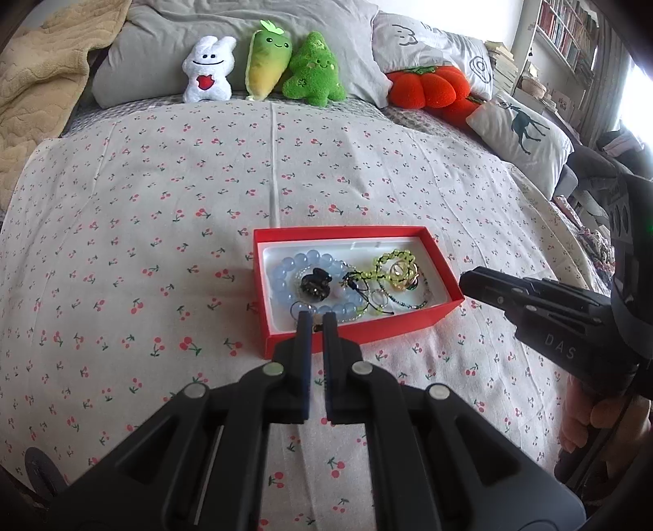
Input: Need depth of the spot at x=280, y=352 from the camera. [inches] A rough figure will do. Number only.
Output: 4
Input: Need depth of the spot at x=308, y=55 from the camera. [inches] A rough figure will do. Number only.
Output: 18
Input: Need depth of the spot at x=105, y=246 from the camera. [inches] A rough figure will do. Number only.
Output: 8
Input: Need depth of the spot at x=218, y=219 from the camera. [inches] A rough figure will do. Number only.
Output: 10
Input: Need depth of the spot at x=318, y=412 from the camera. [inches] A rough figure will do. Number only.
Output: 7
